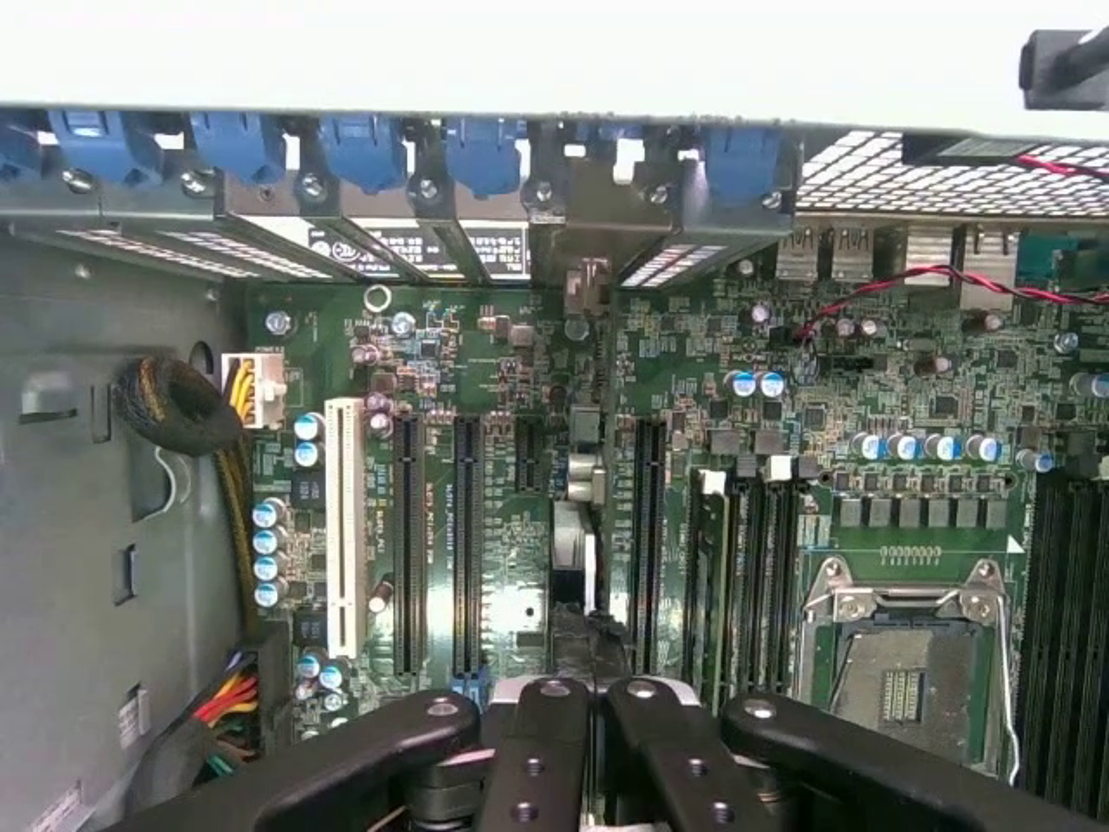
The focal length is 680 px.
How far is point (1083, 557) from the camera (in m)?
0.24
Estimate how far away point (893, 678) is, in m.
0.24
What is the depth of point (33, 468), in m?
0.14
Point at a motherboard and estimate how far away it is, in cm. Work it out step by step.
Location: (791, 512)
Edge pixels: (254, 467), (1031, 511)
Span in pixels = √((1031 − 254)² + (511 − 467)²) = 778 px
Physical span ≈ 27.3 cm
Depth = focal length × physical span / span in pixels = 680 × 27.3 / 778 = 23.9 cm
